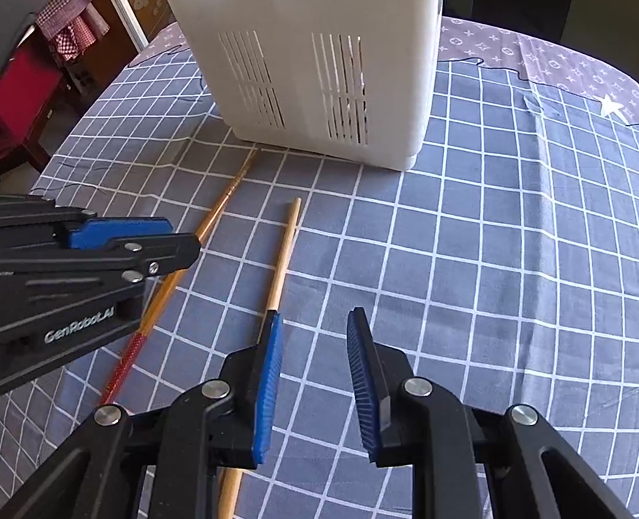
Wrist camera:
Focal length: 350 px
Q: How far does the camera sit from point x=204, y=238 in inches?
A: 8.4 inches
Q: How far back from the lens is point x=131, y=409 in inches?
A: 6.8 inches
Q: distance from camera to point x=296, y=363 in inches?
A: 6.9 inches
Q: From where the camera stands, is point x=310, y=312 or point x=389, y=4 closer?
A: point x=389, y=4
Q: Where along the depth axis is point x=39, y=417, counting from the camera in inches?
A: 6.7 inches
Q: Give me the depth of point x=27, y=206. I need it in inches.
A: 4.6 inches
